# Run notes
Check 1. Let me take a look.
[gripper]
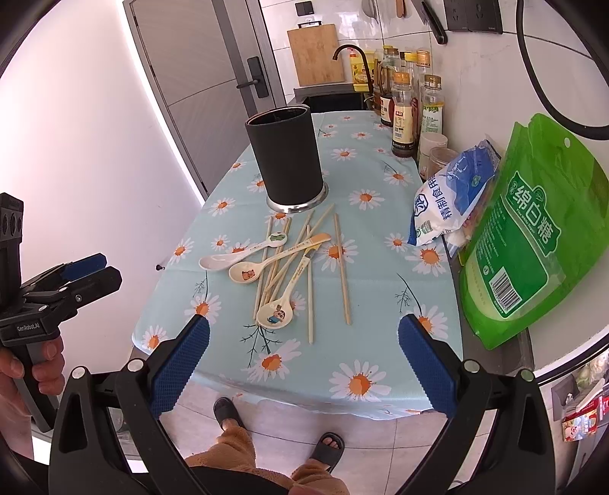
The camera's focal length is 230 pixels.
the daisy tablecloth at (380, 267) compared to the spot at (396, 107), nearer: the daisy tablecloth at (380, 267)
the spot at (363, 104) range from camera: 104 centimetres
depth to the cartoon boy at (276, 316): 28 centimetres
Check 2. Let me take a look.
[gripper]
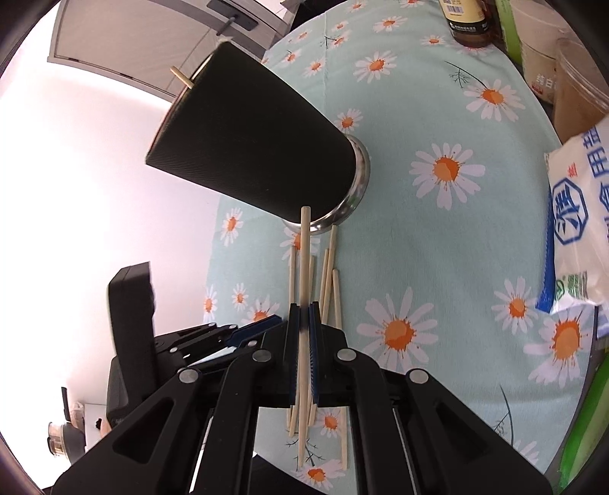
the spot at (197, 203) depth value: 144 centimetres
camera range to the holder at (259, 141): 13 centimetres
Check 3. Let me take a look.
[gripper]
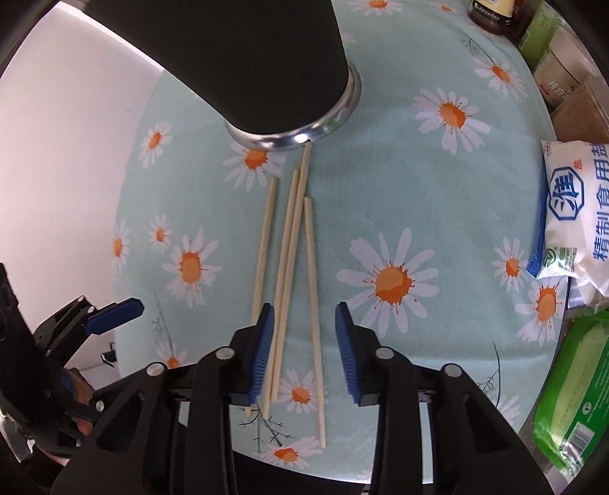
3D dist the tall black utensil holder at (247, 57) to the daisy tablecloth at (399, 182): 12 centimetres
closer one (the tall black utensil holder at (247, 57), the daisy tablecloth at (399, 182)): the tall black utensil holder
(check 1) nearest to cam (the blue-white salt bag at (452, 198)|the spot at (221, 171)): the blue-white salt bag at (452, 198)
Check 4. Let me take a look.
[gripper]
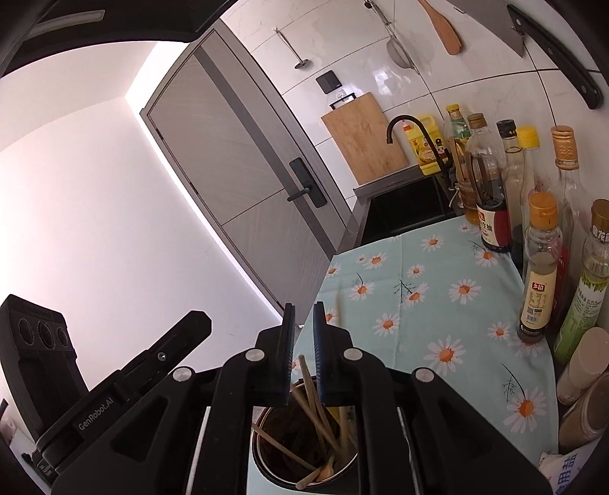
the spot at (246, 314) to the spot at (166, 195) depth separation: 32 centimetres
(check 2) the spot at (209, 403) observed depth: 6 centimetres
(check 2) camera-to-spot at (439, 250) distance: 15 centimetres
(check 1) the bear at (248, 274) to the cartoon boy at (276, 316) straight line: 9 centimetres
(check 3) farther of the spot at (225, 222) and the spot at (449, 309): the spot at (225, 222)
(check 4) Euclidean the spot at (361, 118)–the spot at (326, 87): 21 centimetres
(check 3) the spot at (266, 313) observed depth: 11 centimetres
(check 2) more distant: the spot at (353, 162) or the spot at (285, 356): the spot at (353, 162)
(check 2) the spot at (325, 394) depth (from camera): 6 centimetres
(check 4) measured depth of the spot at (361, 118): 86 centimetres
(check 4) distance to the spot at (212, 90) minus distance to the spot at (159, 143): -30 centimetres
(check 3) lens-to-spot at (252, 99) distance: 11 centimetres
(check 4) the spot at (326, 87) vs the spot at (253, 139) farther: the spot at (253, 139)
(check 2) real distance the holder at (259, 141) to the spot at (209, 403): 14 centimetres
